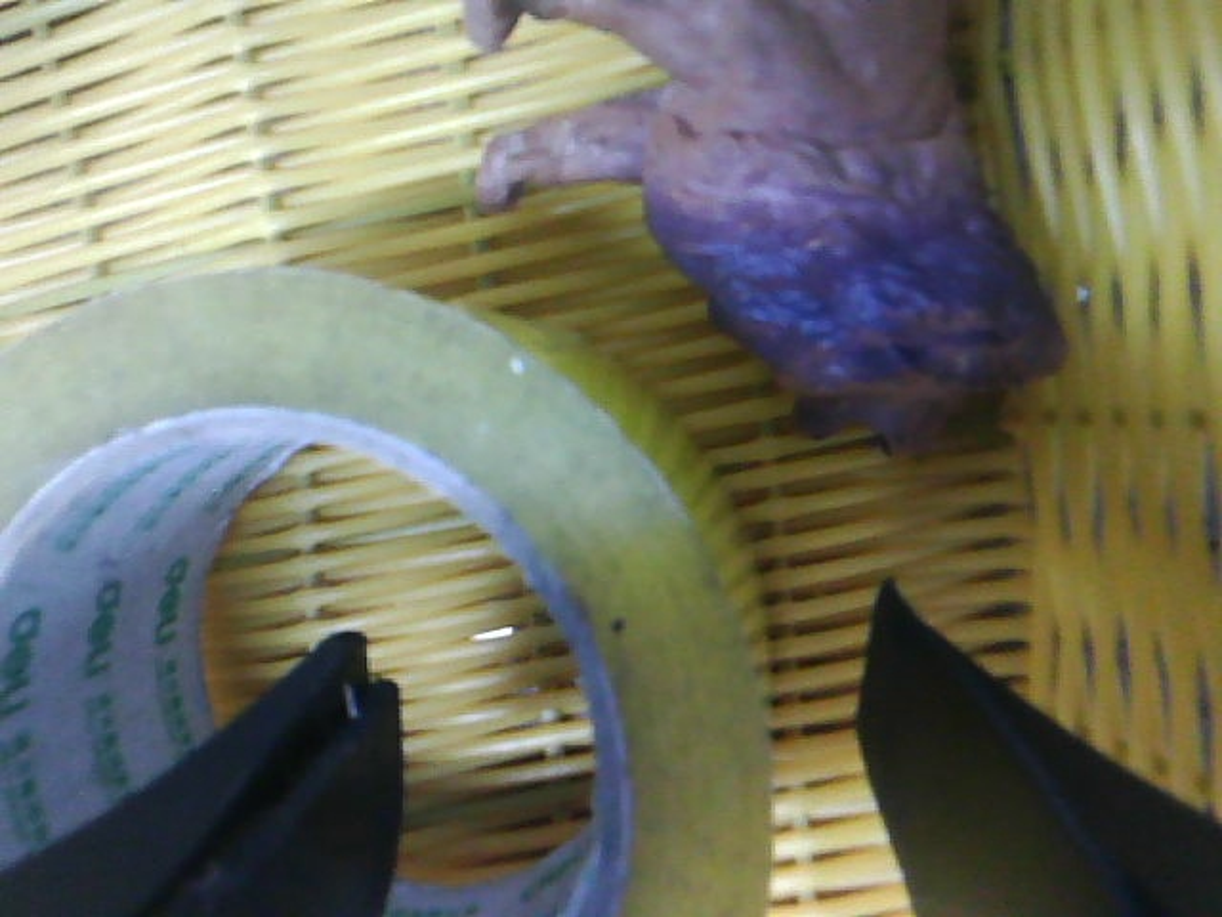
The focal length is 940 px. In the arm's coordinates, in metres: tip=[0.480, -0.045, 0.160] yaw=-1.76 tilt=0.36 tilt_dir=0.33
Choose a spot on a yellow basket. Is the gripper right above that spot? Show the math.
Yellow basket: pixel (184, 138)
Going straight down, the gripper lands at: (629, 694)
Error right in the image ≈ -0.074 m
Error up in the image ≈ 0.079 m
Image right, in the arm's axes = (cos(yaw), sin(yaw)) = (cos(-1.76), sin(-1.76)) = (-0.188, -0.982)
Image up, in the arm's axes = (-sin(yaw), cos(yaw)) = (0.982, -0.188)
Move = error right · image right + error up · image up = -0.074 · (-0.188, -0.982) + 0.079 · (0.982, -0.188) = (0.091, 0.058) m
Goal = tip + move = (0.480, -0.045) + (0.091, 0.058) = (0.571, 0.013) m
Distance to move = √(0.091² + 0.058²) = 0.108 m
Lined up (within 0.02 m)? 0.108 ≥ 0.02, so no
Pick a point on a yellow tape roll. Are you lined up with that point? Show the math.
Yellow tape roll: pixel (167, 400)
Going straight down, the gripper lands at: (629, 694)
Error right in the image ≈ -0.046 m
Error up in the image ≈ 0.038 m
Image right, in the arm's axes = (cos(yaw), sin(yaw)) = (cos(-1.76), sin(-1.76)) = (-0.188, -0.982)
Image up, in the arm's axes = (-sin(yaw), cos(yaw)) = (0.982, -0.188)
Move = error right · image right + error up · image up = -0.046 · (-0.188, -0.982) + 0.038 · (0.982, -0.188) = (0.046, 0.038) m
Goal = tip + move = (0.480, -0.045) + (0.046, 0.038) = (0.526, -0.007) m
Distance to move = √(0.046² + 0.038²) = 0.060 m
Lined up (within 0.02 m)? 0.060 ≥ 0.02, so no
